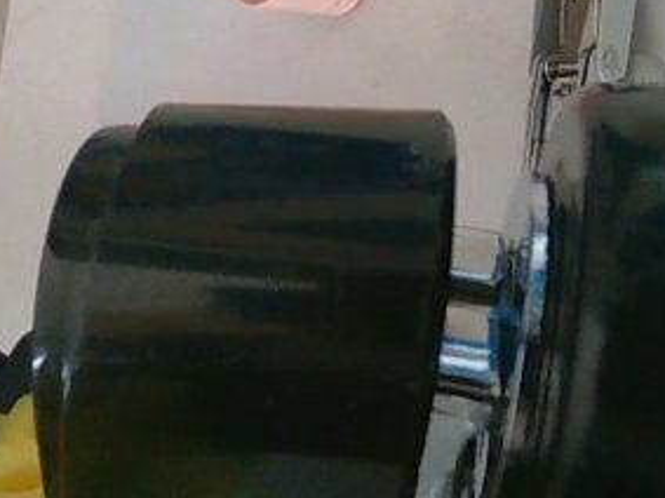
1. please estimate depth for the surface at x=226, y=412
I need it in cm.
6.0 centimetres
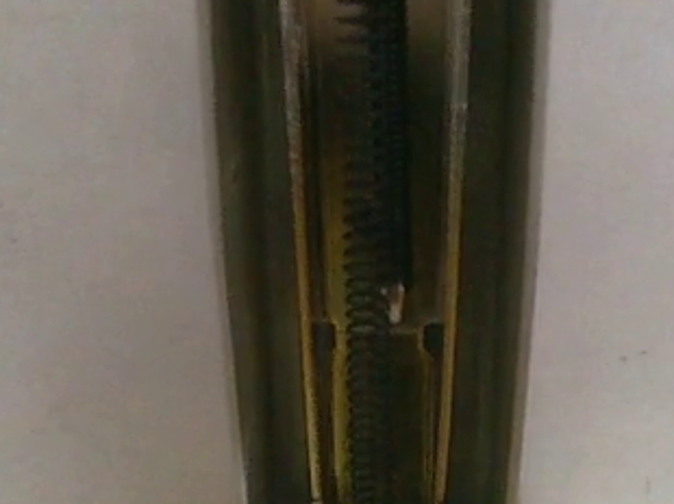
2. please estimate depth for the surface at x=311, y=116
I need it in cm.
7.9 centimetres
